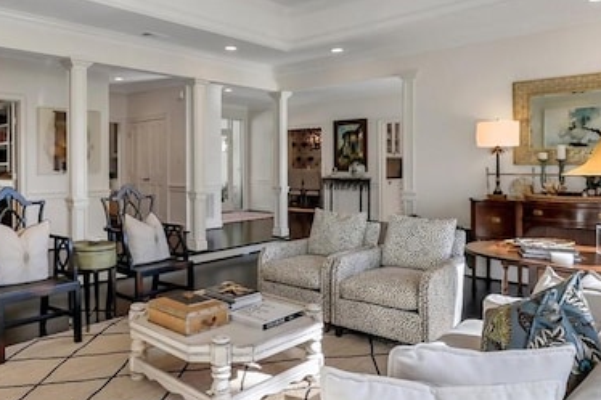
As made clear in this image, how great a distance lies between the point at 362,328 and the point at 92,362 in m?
1.81

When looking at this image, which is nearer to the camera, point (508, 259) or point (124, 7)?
point (508, 259)

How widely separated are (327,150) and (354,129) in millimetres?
808

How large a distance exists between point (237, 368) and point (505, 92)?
3998mm

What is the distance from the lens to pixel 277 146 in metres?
7.47

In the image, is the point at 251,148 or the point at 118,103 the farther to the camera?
the point at 251,148

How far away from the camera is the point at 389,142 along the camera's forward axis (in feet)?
32.6

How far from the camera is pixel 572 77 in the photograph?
494cm

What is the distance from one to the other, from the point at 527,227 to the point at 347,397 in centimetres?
438

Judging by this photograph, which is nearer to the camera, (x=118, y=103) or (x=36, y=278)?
(x=36, y=278)

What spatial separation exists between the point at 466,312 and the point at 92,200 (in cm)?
521

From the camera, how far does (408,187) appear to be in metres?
5.99

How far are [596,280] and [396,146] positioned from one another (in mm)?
7901

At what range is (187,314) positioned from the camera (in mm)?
2542

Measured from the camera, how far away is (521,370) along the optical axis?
117 cm

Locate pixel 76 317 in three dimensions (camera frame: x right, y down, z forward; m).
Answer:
(-1.56, 0.81, 3.31)

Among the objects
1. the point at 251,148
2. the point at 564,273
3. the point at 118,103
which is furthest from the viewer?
the point at 251,148

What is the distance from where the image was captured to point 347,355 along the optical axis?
3.33 metres

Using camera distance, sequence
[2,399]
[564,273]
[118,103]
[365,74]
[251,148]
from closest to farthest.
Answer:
[2,399] < [564,273] < [365,74] < [118,103] < [251,148]

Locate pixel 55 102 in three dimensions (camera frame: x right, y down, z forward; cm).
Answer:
(-348, -139, 655)

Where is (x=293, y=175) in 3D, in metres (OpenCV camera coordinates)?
(-0.21, -0.57, 11.42)

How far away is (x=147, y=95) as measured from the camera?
8720 mm

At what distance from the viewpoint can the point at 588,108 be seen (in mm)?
4884
